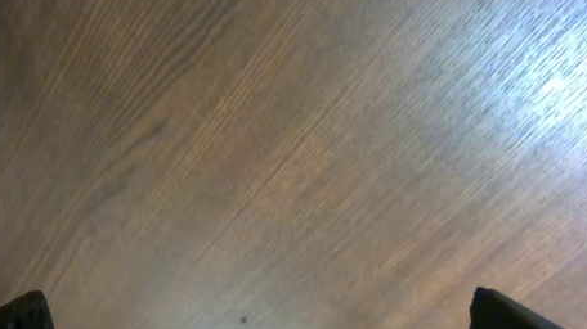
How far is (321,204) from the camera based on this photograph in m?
0.284

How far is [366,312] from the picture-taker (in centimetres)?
32.7

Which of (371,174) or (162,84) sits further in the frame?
(371,174)

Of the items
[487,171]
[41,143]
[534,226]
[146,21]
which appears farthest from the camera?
[534,226]

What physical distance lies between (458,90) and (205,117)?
0.152m

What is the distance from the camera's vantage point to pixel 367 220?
292 millimetres

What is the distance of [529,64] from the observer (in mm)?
253

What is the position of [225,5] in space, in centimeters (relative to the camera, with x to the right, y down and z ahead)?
(-3.8, -8.8, 22.7)

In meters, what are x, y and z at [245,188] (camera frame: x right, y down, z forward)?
(-0.033, 0.016, 0.275)

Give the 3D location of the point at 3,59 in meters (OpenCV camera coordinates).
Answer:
(-0.172, -0.062, 0.229)

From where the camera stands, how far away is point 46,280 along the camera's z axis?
0.978ft

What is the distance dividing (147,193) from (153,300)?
0.094 metres

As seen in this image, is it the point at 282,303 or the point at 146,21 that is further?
the point at 282,303

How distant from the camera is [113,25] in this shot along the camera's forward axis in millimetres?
226

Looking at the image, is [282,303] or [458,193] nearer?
[458,193]

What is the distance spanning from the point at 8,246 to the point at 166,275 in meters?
0.117

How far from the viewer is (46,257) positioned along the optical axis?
289 millimetres

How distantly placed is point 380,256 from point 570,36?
17.6 centimetres

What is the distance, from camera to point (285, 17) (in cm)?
23.2

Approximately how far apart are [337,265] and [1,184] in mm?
240

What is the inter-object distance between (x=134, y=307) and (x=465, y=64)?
28.6 centimetres

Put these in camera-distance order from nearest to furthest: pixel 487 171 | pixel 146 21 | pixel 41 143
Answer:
pixel 146 21
pixel 41 143
pixel 487 171

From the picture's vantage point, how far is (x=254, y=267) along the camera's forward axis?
0.303m
